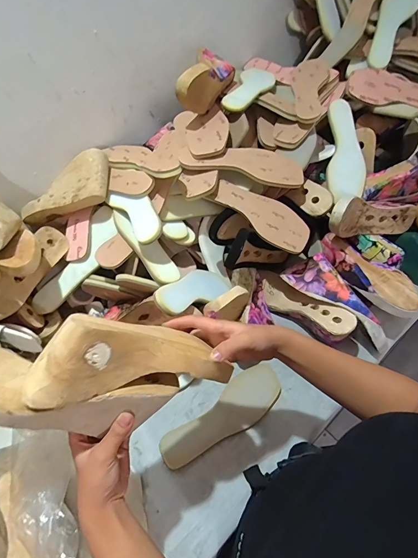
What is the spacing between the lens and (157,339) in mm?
360

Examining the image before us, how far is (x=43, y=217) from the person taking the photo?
0.668 meters

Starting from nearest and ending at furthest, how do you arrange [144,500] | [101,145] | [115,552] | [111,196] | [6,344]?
[115,552] < [144,500] < [6,344] < [111,196] < [101,145]

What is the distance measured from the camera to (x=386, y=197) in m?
0.696

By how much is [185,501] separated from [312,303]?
1.350 feet

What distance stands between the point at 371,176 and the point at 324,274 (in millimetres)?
248

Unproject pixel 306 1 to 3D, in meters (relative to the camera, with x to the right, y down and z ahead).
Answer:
(0.245, -0.689, 0.816)

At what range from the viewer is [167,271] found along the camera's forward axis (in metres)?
0.584

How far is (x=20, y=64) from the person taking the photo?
1.875ft

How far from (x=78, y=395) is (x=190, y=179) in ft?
1.488

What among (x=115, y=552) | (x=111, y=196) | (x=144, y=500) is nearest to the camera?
(x=115, y=552)

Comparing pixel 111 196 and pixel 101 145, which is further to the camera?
pixel 101 145

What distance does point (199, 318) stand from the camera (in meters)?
0.425

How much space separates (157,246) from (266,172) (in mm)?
257

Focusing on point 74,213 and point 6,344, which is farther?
point 74,213

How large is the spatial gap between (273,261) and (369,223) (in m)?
0.214

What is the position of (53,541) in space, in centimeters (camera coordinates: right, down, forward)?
(-16.0, 27.1, 33.7)

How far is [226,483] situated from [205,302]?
0.300 metres

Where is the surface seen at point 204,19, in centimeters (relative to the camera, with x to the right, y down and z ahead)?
(-1.0, -72.5, 93.0)

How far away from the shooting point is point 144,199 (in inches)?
23.77

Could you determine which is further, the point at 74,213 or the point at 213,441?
the point at 74,213

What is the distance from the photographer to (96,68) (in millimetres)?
656

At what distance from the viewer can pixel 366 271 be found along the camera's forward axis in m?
0.611
